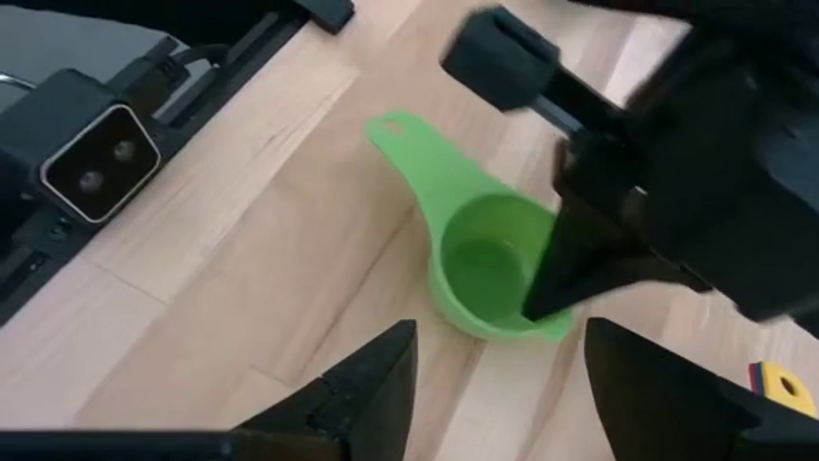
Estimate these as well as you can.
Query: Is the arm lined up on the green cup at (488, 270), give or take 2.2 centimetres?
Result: Nope.
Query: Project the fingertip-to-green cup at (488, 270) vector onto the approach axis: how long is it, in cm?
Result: 13 centimetres.
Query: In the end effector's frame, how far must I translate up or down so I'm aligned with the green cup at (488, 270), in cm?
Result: 4 centimetres down.
